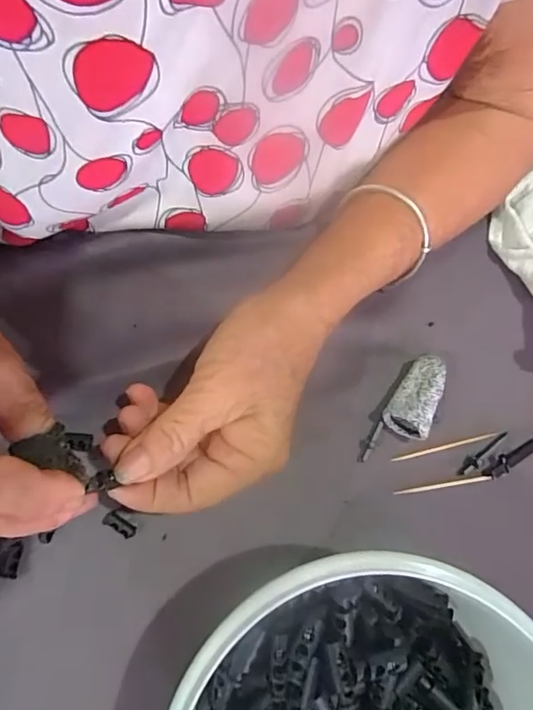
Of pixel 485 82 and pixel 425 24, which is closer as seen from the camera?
pixel 425 24

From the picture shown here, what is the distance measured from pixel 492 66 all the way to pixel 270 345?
179mm

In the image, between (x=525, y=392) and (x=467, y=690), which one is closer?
(x=467, y=690)

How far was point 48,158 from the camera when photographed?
0.221 metres

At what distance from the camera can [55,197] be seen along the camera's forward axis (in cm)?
23.8

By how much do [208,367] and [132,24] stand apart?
132 mm

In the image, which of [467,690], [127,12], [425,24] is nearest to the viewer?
[127,12]

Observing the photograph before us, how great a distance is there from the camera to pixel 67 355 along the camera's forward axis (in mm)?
293

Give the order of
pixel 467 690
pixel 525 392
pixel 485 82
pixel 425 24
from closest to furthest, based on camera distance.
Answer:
pixel 425 24 < pixel 467 690 < pixel 485 82 < pixel 525 392

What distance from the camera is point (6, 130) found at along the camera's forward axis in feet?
0.714

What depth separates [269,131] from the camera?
0.757 ft

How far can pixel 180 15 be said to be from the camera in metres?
0.173

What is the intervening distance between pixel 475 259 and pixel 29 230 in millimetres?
257

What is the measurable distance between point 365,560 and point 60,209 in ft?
0.689

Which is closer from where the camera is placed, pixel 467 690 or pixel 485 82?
pixel 467 690

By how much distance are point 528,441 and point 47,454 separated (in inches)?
9.88

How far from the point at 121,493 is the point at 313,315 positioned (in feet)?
0.393

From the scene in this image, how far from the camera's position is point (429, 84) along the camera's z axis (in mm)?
247

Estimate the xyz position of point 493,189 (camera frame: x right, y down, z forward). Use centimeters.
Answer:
(12.7, -9.2, 28.4)

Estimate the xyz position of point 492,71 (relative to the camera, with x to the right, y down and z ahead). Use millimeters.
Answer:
(113, -143, 255)

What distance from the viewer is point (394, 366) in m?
0.295

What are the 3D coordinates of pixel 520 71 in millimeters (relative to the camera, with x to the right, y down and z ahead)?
(124, -138, 247)

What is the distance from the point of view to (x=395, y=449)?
0.285 m
